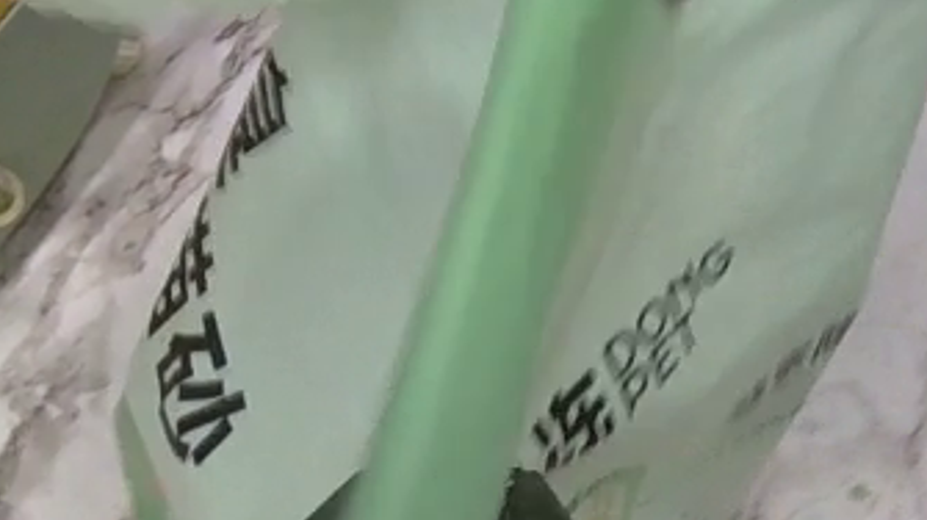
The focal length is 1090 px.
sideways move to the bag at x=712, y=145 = 0.042 m to the right
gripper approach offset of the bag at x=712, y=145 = 0.052 m
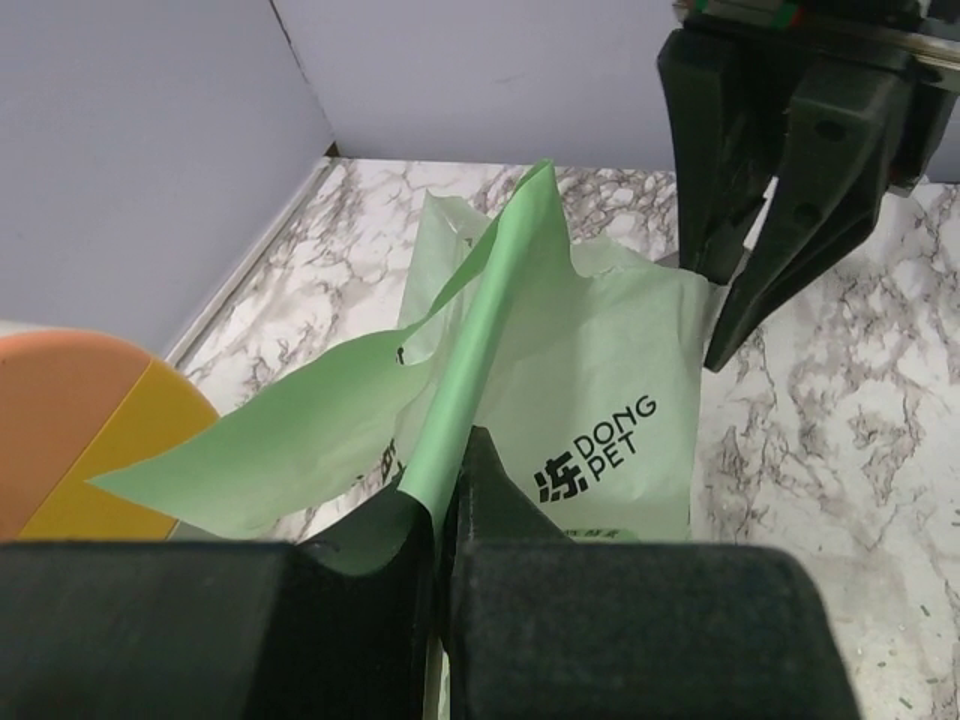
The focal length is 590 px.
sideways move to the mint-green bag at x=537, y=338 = 0.023 m to the right
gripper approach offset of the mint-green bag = 0.035 m
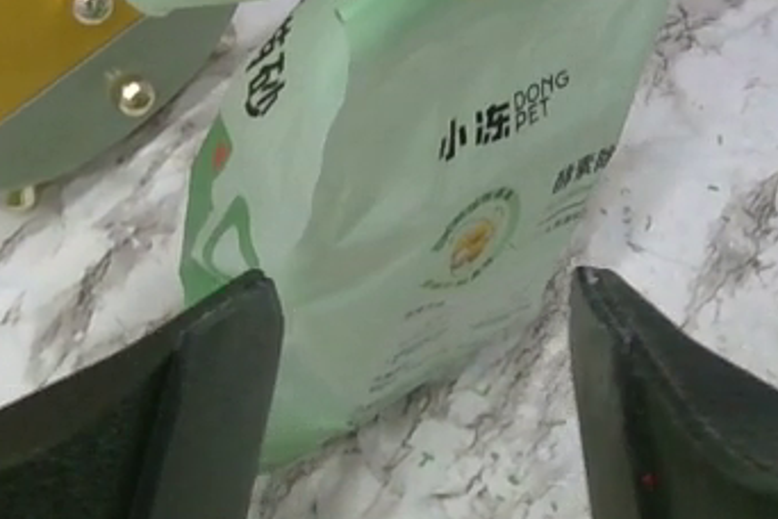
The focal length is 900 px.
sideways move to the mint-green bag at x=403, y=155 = 0.011 m to the left
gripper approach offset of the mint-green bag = 0.096 m
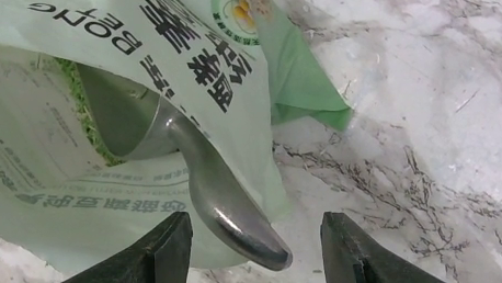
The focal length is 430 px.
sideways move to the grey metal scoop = 0.009 m to the left
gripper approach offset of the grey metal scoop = 0.007 m
